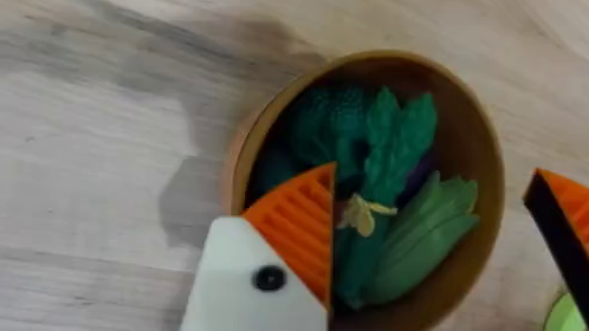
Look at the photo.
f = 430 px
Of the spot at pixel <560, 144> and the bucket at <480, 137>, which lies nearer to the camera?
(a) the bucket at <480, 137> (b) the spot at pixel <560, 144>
(a) the bucket at <480, 137>
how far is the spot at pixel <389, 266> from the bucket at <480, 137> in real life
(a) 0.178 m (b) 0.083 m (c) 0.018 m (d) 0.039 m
(b) 0.083 m
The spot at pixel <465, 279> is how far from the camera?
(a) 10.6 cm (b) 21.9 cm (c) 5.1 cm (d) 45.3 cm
(b) 21.9 cm
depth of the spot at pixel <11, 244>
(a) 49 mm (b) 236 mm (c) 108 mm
(b) 236 mm
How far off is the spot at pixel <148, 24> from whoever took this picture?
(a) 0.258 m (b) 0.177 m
(a) 0.258 m
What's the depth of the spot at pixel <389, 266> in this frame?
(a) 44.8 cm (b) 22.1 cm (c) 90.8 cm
(b) 22.1 cm
